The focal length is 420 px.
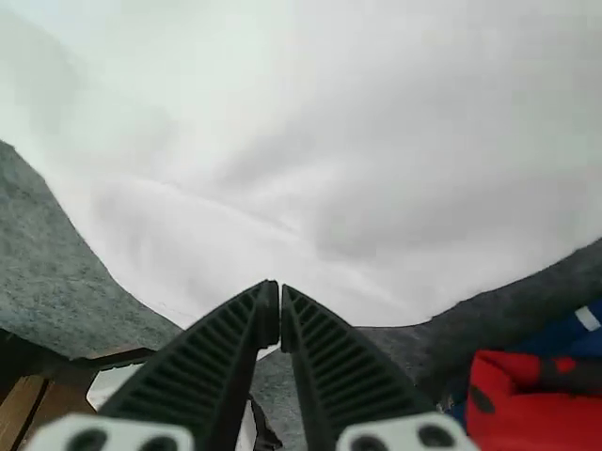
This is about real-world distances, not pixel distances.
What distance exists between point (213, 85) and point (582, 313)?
5.88 inches

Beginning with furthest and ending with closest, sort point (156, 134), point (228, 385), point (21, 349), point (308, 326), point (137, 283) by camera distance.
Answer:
point (21, 349)
point (137, 283)
point (156, 134)
point (308, 326)
point (228, 385)

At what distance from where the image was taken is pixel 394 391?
0.287 feet

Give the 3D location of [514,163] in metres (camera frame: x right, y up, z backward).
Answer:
(0.061, 0.019, -0.128)

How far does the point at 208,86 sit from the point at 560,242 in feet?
0.412

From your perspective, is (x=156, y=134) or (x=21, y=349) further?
(x=21, y=349)

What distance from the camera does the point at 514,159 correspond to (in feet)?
0.416

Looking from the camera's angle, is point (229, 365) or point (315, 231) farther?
point (315, 231)

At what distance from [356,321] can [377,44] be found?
0.394 feet

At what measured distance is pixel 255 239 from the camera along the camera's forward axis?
0.545 ft

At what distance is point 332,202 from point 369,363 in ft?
0.213

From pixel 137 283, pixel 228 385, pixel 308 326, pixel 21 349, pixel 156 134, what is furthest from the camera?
pixel 21 349

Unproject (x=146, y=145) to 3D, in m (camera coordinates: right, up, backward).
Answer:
(-0.056, 0.028, -0.145)

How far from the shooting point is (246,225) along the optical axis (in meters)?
0.162

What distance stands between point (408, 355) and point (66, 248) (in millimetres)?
164

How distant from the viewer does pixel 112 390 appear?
0.801 ft

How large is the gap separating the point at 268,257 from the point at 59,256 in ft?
0.328

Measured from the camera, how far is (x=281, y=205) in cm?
15.3

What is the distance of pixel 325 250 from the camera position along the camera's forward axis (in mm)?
164

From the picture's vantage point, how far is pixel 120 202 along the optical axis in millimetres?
165

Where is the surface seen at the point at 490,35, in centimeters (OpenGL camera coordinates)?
(4.5, 4.8, -10.6)

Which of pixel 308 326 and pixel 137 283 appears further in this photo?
pixel 137 283

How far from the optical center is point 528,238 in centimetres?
14.5
